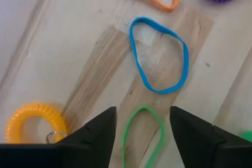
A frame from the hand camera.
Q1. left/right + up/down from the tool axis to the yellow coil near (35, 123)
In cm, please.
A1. Move the gripper 9.3 centimetres left and 2.0 centimetres down.

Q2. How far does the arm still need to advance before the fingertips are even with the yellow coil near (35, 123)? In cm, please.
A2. It's 1.4 centimetres.

